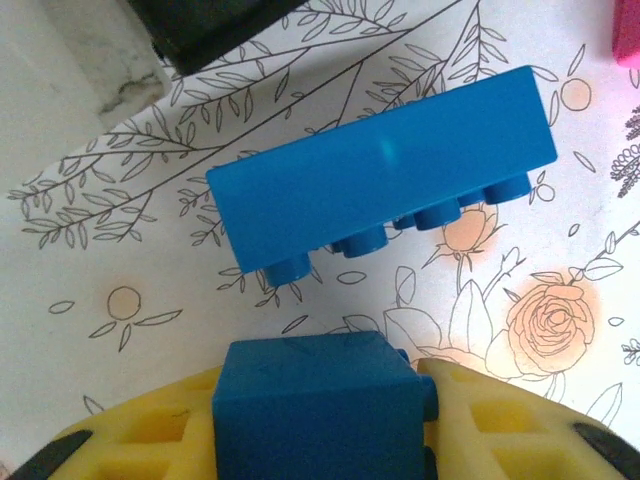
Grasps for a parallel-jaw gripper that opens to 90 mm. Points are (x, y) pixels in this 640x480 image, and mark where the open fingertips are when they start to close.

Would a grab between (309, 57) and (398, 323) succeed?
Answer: Yes

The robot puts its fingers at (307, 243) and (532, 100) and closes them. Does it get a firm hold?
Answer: No

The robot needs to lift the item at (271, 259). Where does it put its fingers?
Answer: [[335, 94], [397, 282]]

